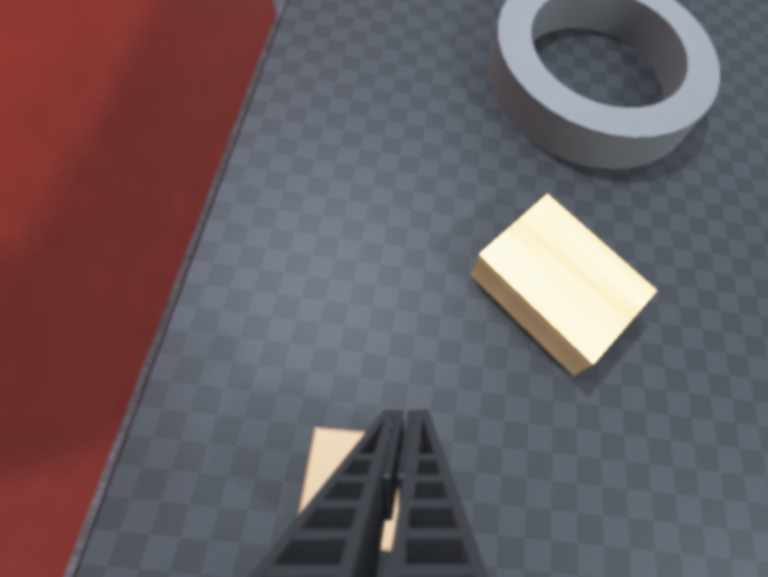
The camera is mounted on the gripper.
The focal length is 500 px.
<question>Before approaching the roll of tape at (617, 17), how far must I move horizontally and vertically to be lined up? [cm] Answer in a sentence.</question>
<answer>The lateral and vertical move bringing the gripper in line with the roll of tape at (617, 17) is 9.6 cm to the right and 12.3 cm up.</answer>
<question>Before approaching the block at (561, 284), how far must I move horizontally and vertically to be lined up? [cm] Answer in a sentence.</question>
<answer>The lateral and vertical move bringing the gripper in line with the block at (561, 284) is 4.9 cm to the right and 0.9 cm up.</answer>
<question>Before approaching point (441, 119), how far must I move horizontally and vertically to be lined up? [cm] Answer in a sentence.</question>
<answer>The lateral and vertical move bringing the gripper in line with point (441, 119) is 0.4 cm to the right and 6.9 cm up.</answer>
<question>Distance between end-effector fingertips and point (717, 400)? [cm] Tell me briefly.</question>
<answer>Point (717, 400) sits 14.0 cm from the gripper's fingertips.</answer>
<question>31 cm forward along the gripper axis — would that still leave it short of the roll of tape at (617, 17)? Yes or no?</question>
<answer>no</answer>
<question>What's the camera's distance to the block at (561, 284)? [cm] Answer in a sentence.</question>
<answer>The range from the camera to the block at (561, 284) is 18.1 cm.</answer>
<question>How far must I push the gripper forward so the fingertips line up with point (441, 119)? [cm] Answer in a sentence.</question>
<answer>In the pointing direction, the distance still to close between the jaws and point (441, 119) is 14.3 cm.</answer>
